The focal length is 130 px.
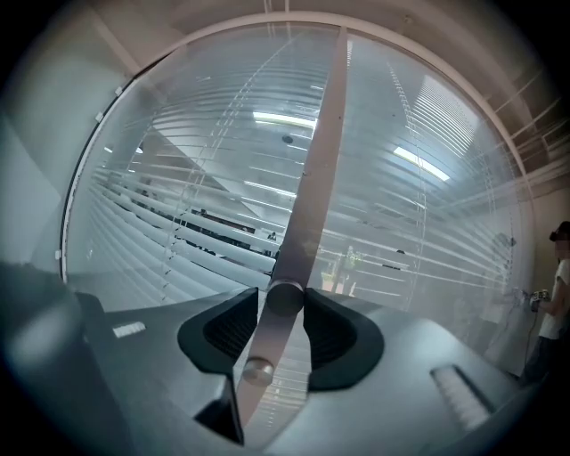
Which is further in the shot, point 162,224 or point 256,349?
point 162,224

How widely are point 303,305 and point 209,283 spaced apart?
0.407 feet

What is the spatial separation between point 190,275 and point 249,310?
0.424ft

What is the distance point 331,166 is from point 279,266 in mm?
106

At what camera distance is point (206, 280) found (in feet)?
0.50

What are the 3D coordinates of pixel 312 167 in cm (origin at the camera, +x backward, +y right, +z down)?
(-12.2, 2.7, -5.5)

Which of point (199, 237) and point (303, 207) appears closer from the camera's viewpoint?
point (303, 207)

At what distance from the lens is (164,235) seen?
0.17 metres

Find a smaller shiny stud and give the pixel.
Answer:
(259,369)

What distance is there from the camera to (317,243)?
0.11 m

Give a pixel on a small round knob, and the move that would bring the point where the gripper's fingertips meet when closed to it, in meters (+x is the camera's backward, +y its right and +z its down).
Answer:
(286,297), offset (0.000, 0.009, 0.008)

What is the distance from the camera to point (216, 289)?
152 mm

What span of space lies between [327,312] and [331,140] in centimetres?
15.3

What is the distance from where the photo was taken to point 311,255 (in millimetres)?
113

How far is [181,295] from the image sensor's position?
0.15m

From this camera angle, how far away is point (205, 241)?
0.16 m

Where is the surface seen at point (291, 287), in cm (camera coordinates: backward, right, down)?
(-10.7, 0.6, 5.2)

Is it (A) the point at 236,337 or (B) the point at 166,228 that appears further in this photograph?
(B) the point at 166,228

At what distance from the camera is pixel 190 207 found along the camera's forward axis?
0.552ft
